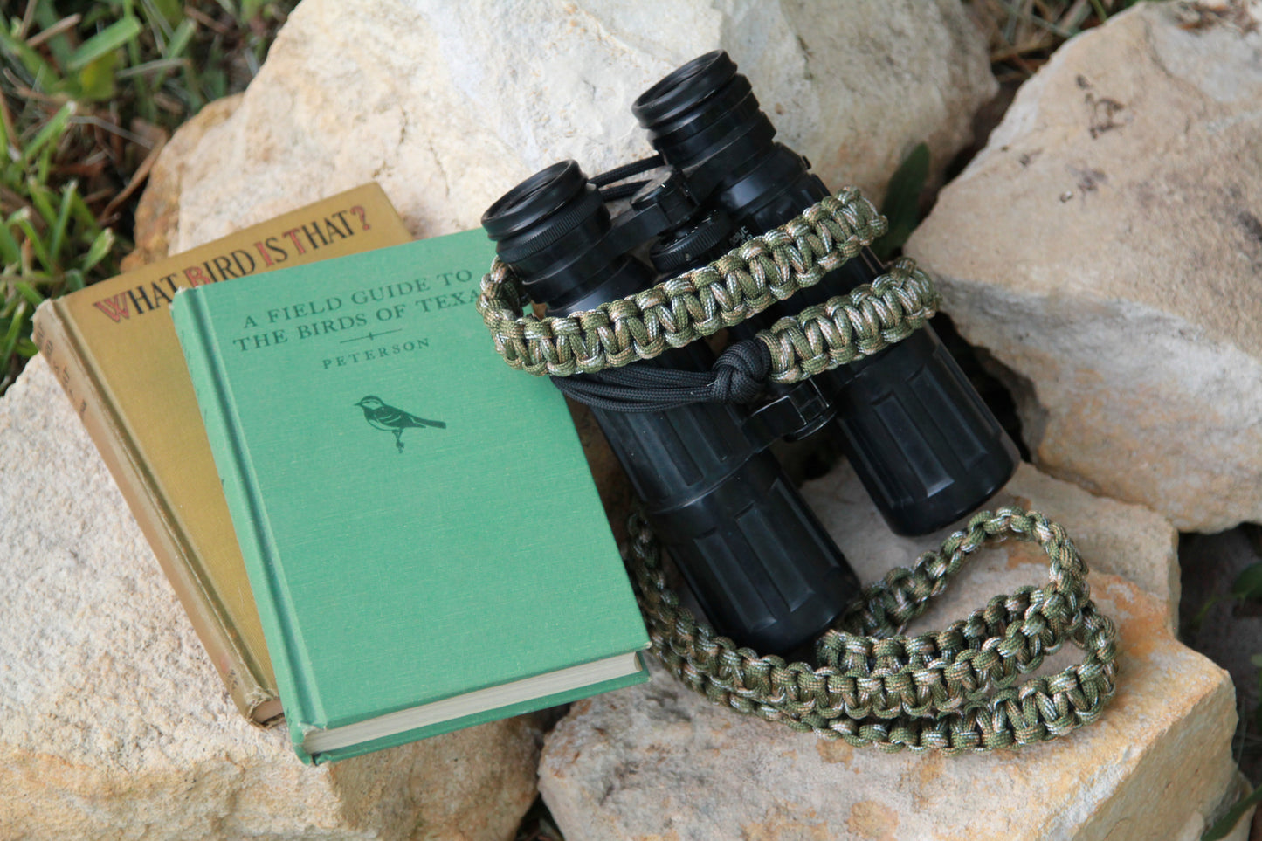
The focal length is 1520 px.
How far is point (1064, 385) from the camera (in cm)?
59.8
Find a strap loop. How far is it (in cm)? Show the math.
Position in the image: (901, 667)
Edge pixels: (655, 651), (1113, 651)
Size in the image = 1113 - 655 = 458 px
Real size: about 15.5 cm
Depth = focal length * real size / size in the image = 1520 * 15.5 / 458 = 51.4 cm
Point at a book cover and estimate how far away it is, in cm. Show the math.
Position in the image: (168, 419)
Edge pixels: (206, 245), (236, 704)
Size in the image = sqrt((236 - 206)^2 + (704 - 245)^2) = 460 px
Real size: about 16.6 cm
Depth = focal length * real size / size in the image = 1520 * 16.6 / 460 = 54.9 cm
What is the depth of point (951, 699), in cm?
50.6
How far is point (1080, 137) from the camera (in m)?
0.609
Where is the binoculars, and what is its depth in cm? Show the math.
Position in the image: (729, 441)
Edge pixels: (634, 107), (856, 592)
Size in the image = sqrt((856 - 634)^2 + (592 - 107)^2) = 533 px
Real size: about 18.2 cm
Depth = focal length * real size / size in the image = 1520 * 18.2 / 533 = 51.9 cm
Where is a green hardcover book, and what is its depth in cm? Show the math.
Position in the image: (403, 500)
Edge pixels: (289, 269), (513, 713)
Size in the image = sqrt((513 - 289)^2 + (713 - 269)^2) = 497 px
Real size: about 16.5 cm
Depth = focal length * real size / size in the image = 1520 * 16.5 / 497 = 50.5 cm
